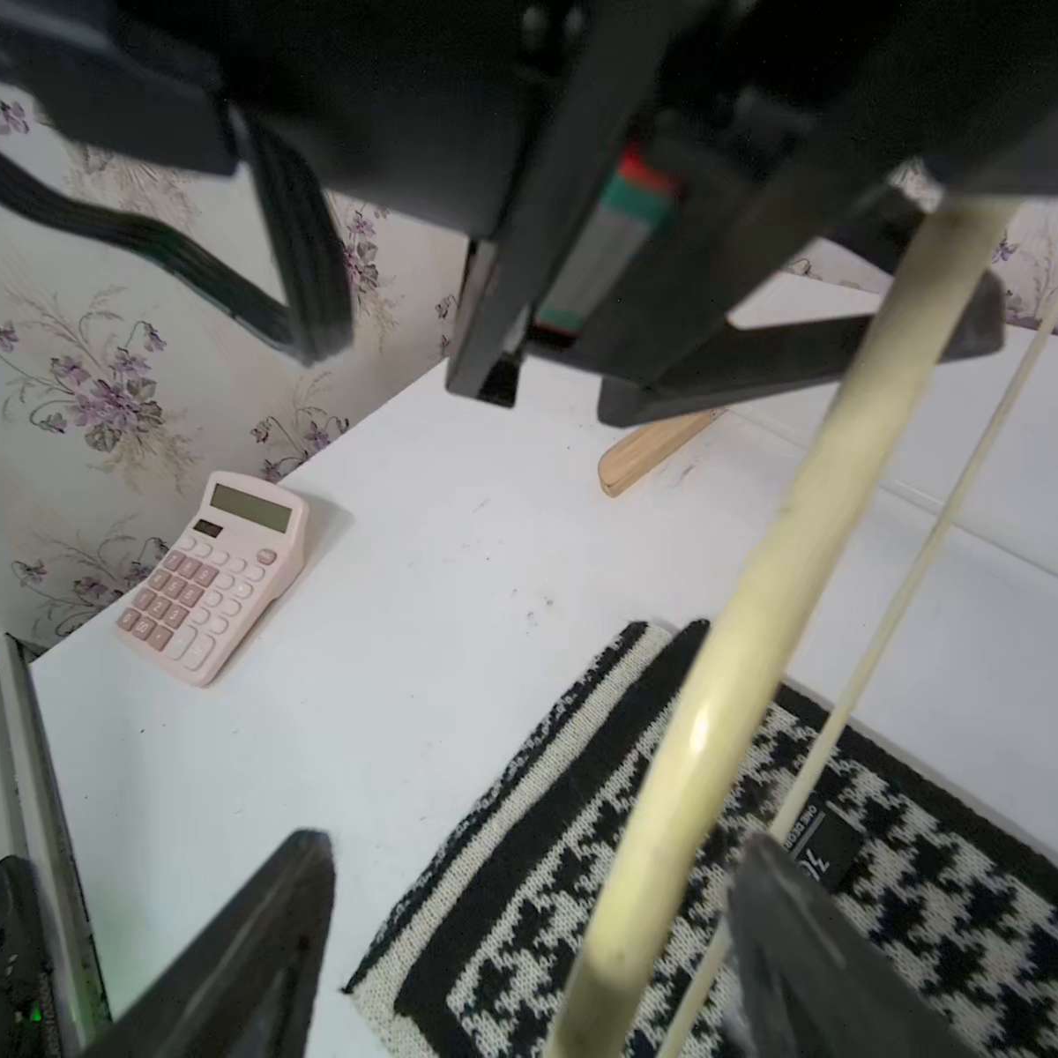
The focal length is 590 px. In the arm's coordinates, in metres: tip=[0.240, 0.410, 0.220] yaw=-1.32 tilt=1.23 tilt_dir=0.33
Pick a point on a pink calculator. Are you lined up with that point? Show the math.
Pink calculator: pixel (214, 579)
Spot straight below the gripper: (636, 1023)
Error right in the image ≈ -0.287 m
Error up in the image ≈ 0.253 m
Image right, in the arm's axes = (cos(yaw), sin(yaw)) = (cos(-1.32), sin(-1.32)) = (0.248, -0.969)
Image up, in the arm's axes = (-sin(yaw), cos(yaw)) = (0.969, 0.248)
Move = error right × image right + error up × image up = -0.287 × (0.248, -0.969) + 0.253 × (0.969, 0.248) = (0.174, 0.341) m
Goal = tip + move = (0.240, 0.410) + (0.174, 0.341) = (0.414, 0.751) m
Distance to move = √(0.174² + 0.341²) = 0.383 m
Lined up (within 0.02 m)? 0.383 ≥ 0.02, so no
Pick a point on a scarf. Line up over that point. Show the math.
Scarf: pixel (950, 914)
Spot straight below the gripper: (636, 1023)
Error right in the image ≈ 0.125 m
Error up in the image ≈ 0.029 m
Image right, in the arm's axes = (cos(yaw), sin(yaw)) = (cos(-1.32), sin(-1.32)) = (0.248, -0.969)
Image up, in the arm's axes = (-sin(yaw), cos(yaw)) = (0.969, 0.248)
Move = error right × image right + error up × image up = 0.125 × (0.248, -0.969) + 0.029 × (0.969, 0.248) = (0.059, -0.114) m
Goal = tip + move = (0.240, 0.410) + (0.059, -0.114) = (0.299, 0.296) m
Distance to move = √(0.059² + (-0.114)²) = 0.128 m
Lined up to begin with (within 0.02 m)? 0.128 ≥ 0.02, so no
